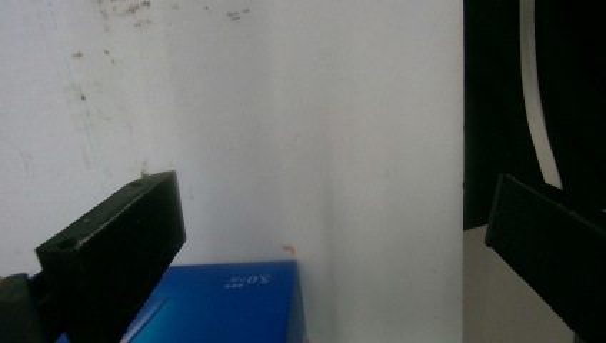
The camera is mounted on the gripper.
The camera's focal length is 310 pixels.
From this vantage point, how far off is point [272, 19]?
0.225m
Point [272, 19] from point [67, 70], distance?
0.166m
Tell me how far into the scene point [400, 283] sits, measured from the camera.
0.270m
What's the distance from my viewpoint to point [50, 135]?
0.254m
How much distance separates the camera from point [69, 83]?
0.243m
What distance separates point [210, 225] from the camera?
0.266m
